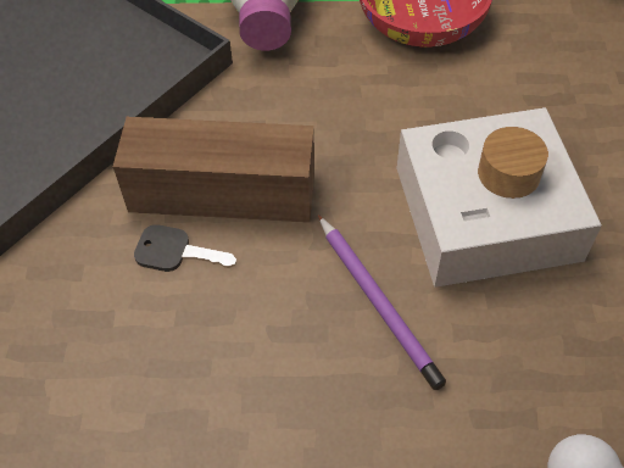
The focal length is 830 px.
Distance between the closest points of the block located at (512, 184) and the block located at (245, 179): 4.5cm
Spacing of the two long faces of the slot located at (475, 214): 0.5cm
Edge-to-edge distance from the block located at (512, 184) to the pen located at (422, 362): 2.5cm
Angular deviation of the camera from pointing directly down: 34 degrees
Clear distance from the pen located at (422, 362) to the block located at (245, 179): 0.4cm
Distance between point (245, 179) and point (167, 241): 5.4cm
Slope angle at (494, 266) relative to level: 90 degrees
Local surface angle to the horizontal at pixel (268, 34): 90 degrees
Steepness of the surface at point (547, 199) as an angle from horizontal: 0 degrees
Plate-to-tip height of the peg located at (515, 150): 1.7cm
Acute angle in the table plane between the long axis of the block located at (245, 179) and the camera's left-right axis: 4 degrees
